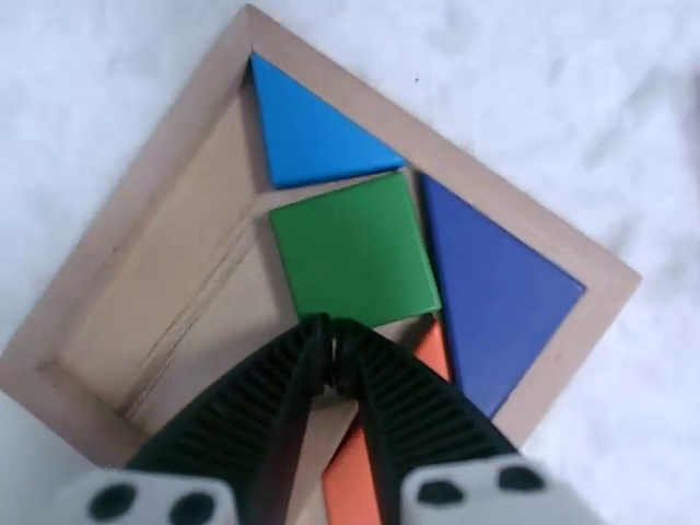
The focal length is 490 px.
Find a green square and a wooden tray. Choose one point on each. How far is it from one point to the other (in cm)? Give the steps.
Green square: pixel (350, 252), depth ≈ 12.9 cm
Wooden tray: pixel (151, 176), depth ≈ 13.5 cm
Gap in the image plane ≈ 5.8 cm
Depth gap = 13.5 − 12.9 = 0.6 cm
Distance = √(gap in the image plane² + depth gap²) = √(5.8² + 0.6²) = 5.8 cm
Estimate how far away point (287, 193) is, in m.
0.137
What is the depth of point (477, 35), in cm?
13.5
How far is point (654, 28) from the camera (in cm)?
13.4
